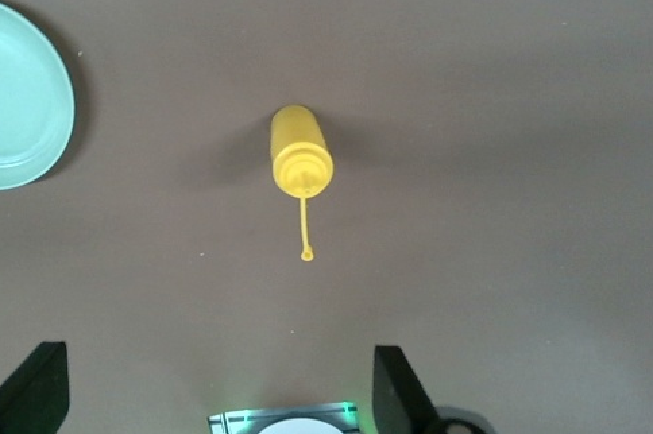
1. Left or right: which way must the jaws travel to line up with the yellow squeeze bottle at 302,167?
Right.
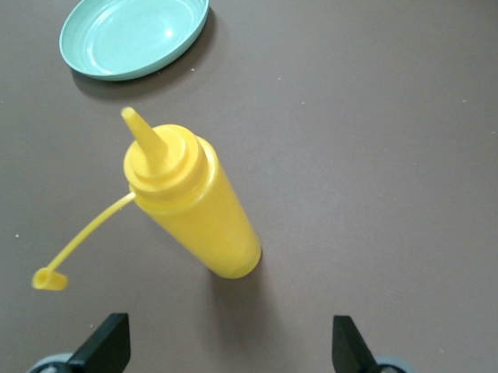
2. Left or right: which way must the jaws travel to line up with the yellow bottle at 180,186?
Left.
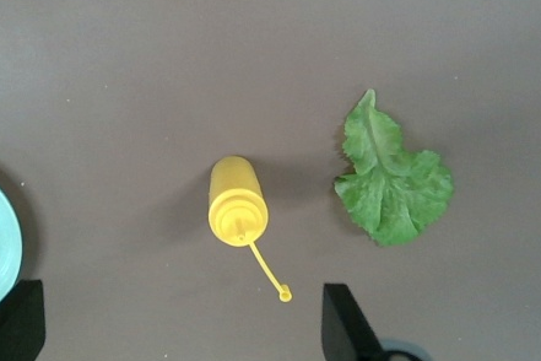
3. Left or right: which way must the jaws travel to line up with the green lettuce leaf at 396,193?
Right.
